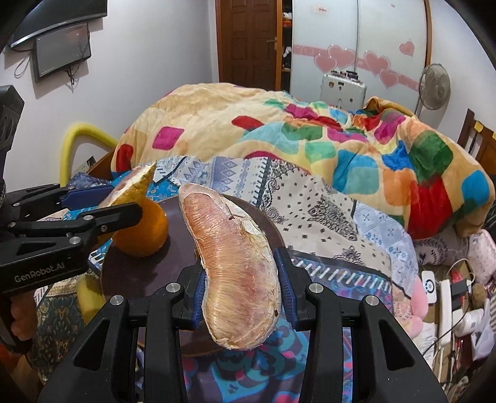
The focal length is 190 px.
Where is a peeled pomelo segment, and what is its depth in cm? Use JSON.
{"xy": [241, 298], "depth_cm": 8.4}
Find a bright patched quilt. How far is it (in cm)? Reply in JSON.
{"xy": [378, 154], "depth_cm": 42.1}
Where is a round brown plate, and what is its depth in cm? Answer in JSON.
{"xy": [128, 276], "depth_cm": 16.7}
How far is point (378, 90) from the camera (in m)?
1.198
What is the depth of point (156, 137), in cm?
49.9
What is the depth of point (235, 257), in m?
0.096
